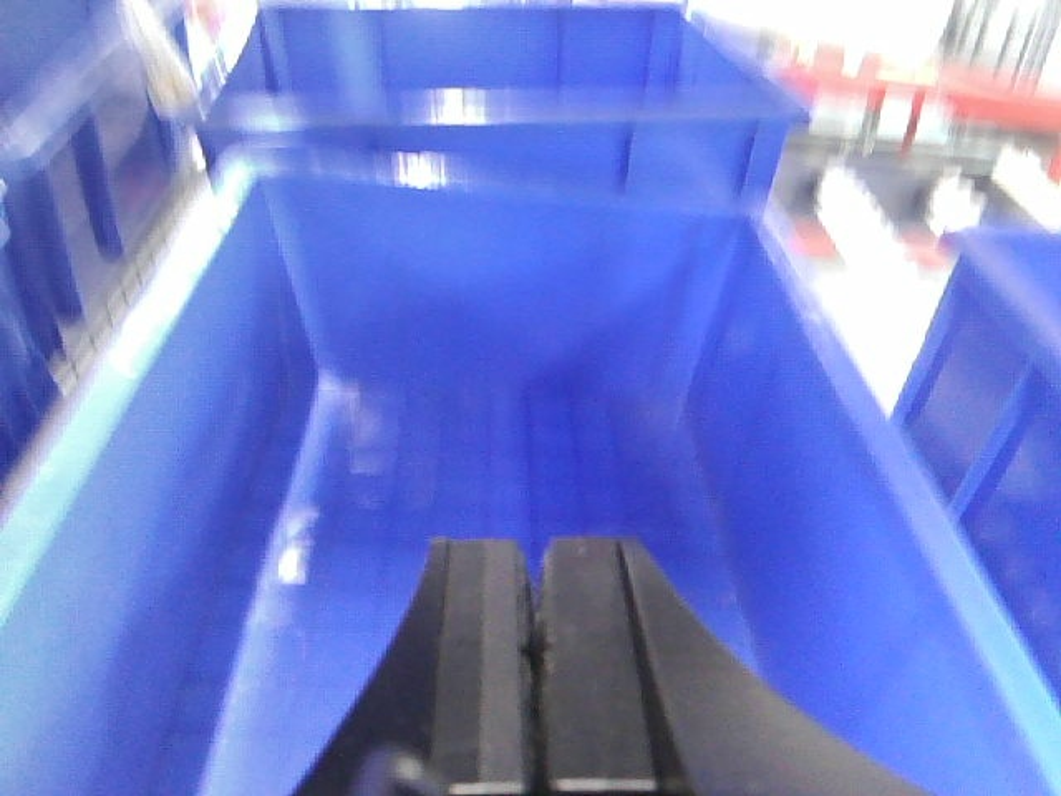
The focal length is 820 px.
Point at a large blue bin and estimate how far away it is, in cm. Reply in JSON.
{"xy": [358, 372], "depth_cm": 62.5}
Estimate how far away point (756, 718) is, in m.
0.075
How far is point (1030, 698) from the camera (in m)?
0.265
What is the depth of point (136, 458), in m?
0.355
